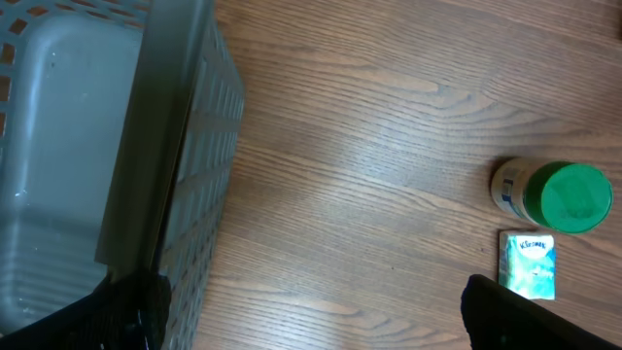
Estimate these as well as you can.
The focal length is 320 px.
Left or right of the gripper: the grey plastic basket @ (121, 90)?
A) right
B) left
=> B
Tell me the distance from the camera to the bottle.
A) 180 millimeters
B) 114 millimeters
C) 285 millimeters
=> C
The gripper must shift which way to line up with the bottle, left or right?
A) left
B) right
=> B
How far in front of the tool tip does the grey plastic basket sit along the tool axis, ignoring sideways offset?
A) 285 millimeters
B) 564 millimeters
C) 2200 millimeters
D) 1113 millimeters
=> A
